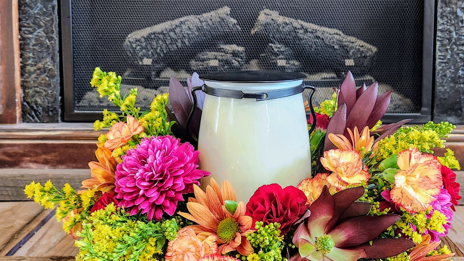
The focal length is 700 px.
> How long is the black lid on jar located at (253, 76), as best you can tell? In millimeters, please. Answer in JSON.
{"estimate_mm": 95}
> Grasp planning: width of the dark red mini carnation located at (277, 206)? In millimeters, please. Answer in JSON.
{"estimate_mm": 52}
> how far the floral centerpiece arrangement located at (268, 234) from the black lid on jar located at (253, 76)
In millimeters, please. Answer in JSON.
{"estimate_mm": 149}
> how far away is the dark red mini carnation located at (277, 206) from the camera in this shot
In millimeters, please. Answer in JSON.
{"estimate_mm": 586}
